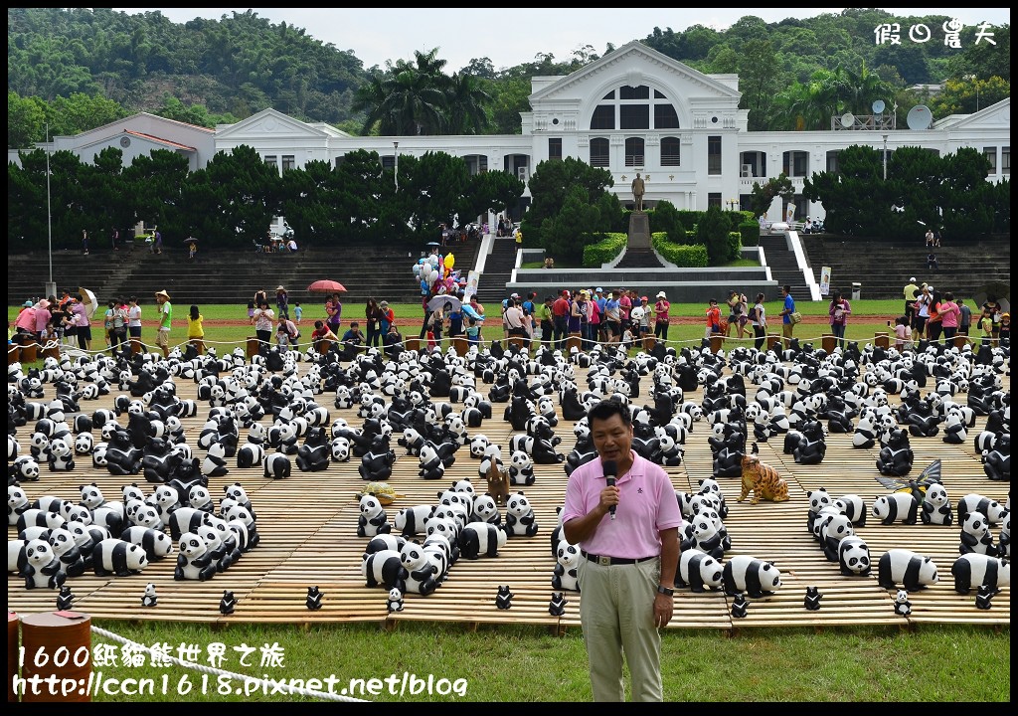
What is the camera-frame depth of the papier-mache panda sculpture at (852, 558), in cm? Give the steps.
Opposite edges: (854, 535), (854, 575)
Actual size parallel to the image plane ≈ 33.7 cm
Size in the image = 575 - 535 = 40 px
Focal length ≈ 1280 px
Depth = focal length · actual size / size in the image = 1280 · 33.7 / 40 = 1078.4 cm
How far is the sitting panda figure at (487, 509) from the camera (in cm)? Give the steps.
Opposite edges: (470, 517), (501, 517)
Actual size parallel to the image plane ≈ 29.2 cm
Size in the image = 501 - 470 = 31 px
Depth = focal length · actual size / size in the image = 1280 · 29.2 / 31 = 1205.7 cm
